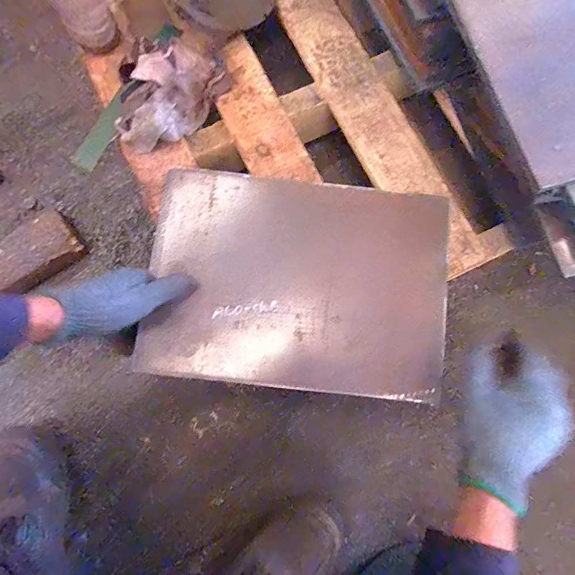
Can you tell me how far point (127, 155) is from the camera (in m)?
0.499

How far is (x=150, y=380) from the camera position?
56.0 cm

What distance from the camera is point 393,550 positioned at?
1.589 feet

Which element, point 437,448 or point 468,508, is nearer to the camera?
point 468,508

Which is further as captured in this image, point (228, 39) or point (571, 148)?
point (228, 39)

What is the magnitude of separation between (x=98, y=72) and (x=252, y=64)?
0.221m

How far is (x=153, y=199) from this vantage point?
0.490 meters

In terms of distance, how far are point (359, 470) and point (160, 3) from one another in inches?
31.23

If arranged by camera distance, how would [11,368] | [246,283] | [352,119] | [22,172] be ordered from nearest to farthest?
[246,283]
[352,119]
[11,368]
[22,172]

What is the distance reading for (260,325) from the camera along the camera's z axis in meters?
0.449

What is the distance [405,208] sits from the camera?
0.469 meters

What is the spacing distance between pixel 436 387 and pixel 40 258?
1.912ft

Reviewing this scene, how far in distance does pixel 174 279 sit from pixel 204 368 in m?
0.114

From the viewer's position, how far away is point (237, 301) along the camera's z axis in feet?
1.489

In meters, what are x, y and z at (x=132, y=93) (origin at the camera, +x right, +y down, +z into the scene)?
(-0.201, -0.252, 0.474)

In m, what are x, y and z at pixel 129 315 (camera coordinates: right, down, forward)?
(-0.167, 0.030, 0.383)

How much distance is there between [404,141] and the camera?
0.499 m

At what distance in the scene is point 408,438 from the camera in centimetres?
52.6

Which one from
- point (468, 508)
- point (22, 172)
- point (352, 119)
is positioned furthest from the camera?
point (22, 172)

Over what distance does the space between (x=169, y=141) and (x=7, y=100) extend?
413 millimetres

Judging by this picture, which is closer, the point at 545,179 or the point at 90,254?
the point at 545,179

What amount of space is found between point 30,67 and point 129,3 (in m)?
0.243

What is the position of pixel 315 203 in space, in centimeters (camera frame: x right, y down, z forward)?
(3.6, -10.9, 47.7)
